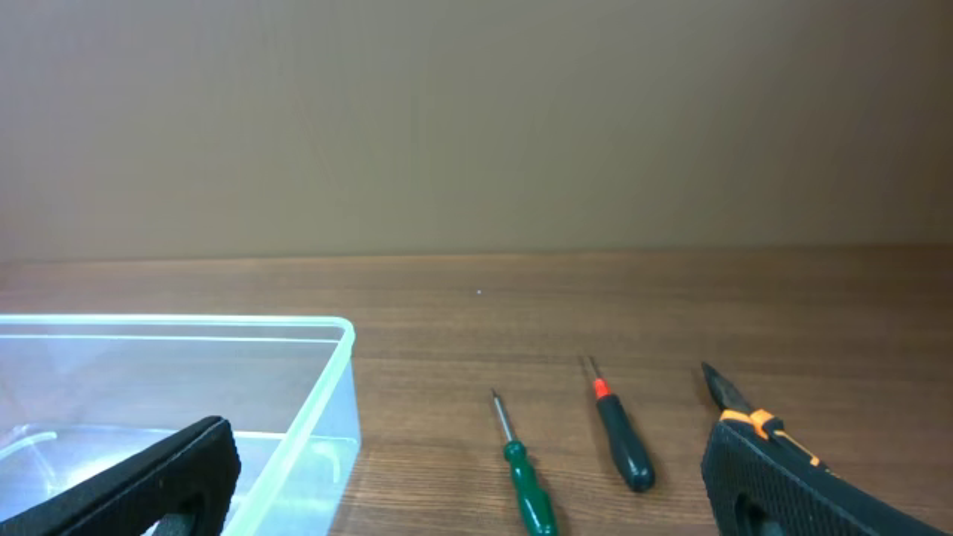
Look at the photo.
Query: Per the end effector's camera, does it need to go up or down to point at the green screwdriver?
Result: It's down.
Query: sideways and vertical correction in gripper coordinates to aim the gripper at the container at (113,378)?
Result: You'd move 26.5cm to the left and 15.0cm down.
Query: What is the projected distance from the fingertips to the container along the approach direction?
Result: The container is 21.1cm ahead.
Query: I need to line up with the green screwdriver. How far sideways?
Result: Roughly 3.4cm to the right for the green screwdriver.
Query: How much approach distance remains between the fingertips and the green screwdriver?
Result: Around 12.9cm forward.
